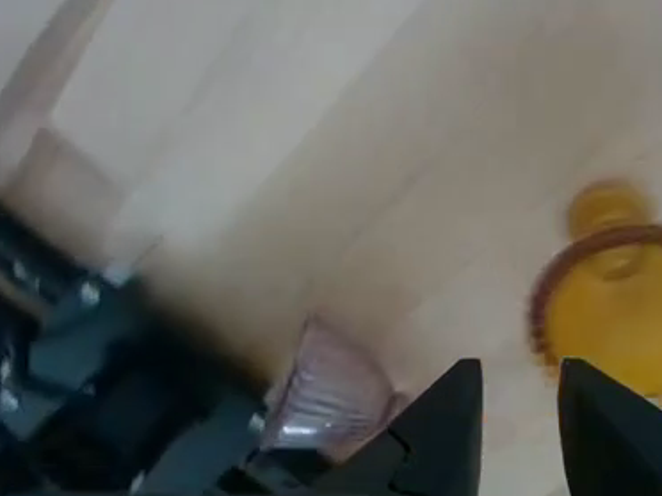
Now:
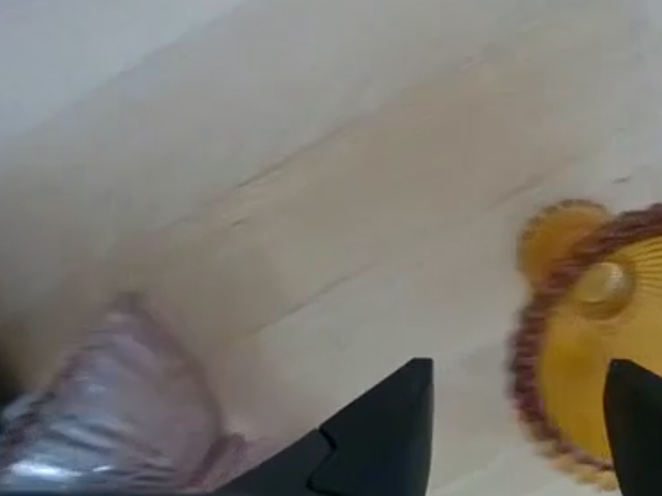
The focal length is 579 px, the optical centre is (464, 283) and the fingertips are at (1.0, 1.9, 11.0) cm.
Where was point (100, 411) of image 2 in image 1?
[319, 392]
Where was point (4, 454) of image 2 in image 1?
[274, 425]
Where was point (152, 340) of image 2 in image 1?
[335, 343]
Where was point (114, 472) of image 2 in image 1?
[337, 426]
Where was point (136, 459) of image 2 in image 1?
[346, 417]
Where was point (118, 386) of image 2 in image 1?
[324, 375]
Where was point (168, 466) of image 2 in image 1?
[365, 419]
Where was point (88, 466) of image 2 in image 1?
[321, 424]
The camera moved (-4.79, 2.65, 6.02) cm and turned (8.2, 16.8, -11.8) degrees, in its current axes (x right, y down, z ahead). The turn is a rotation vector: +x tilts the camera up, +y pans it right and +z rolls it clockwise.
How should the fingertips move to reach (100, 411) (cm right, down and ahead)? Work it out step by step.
Match in image 1: (319, 392)
Lens distortion: small
Without the rotation = (319, 392) rotated by (-8.2, -16.8, 11.8) degrees = (75, 445)
Parallax in y = 445 − 411 = 34 px
Pixels from centre = 445 − 283 = 162 px
Depth = (focal length × move down − pixels from centre × move ahead) ÷ parallax = (579 × 2.65 − 162 × 6.02) ÷ 34 = (1534.35 − 975.24) ÷ 34 = 559.11 ÷ 34 = 16.4 cm
Right of the camera ≈ -10.5 cm
Down from the camera ≈ 3.7 cm
Offset = (right, down, depth) − fingertips = (-10.5, 3.7, 16.4) − (1.0, 1.9, 11.0) = (-11.5, 1.8, 5.4) cm
Would closing now pinch that exact spot? no
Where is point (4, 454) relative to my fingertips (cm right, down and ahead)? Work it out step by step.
Match in image 1: (274, 425)
Lens distortion: small
Without the rotation = (274, 425) rotated by (-8.2, -16.8, 11.8) degrees = (2, 478)
Parallax in y = 478 − 454 = 24 px
Pixels from centre = 478 − 283 = 195 px
Depth = (focal length × move down − pixels from centre × move ahead) ÷ parallax = (579 × 2.65 − 195 × 6.02) ÷ 24 = (1534.35 − 1173.9) ÷ 24 = 360.45 ÷ 24 = 15.0 cm
Right of the camera ≈ -12.1 cm
Down from the camera ≈ 4.5 cm
Offset = (right, down, depth) − fingertips = (-12.1, 4.5, 15.0) − (1.0, 1.9, 11.0) = (-13.1, 2.6, 4.0) cm
Would closing now pinch that exact spot? no
